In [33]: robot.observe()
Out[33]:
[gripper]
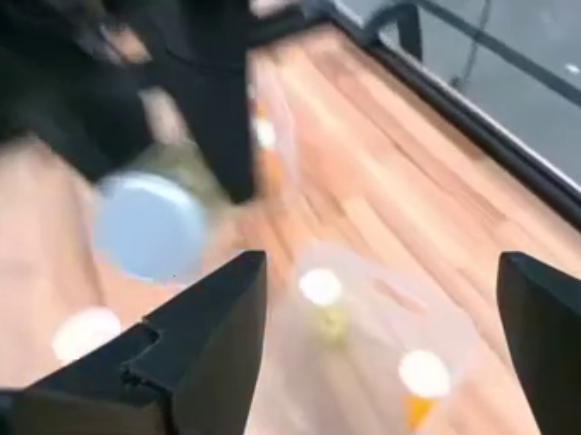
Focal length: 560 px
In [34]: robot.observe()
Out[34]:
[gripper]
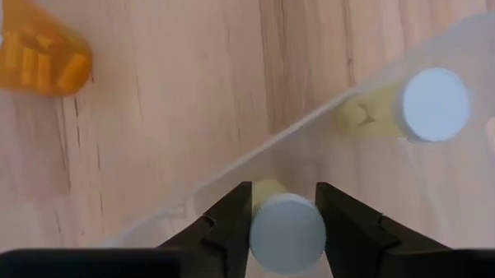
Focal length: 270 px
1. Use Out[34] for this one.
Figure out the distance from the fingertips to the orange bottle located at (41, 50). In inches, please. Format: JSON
{"answer_in": 5.0}
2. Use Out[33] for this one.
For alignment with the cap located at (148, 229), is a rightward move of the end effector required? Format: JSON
{"answer": false}
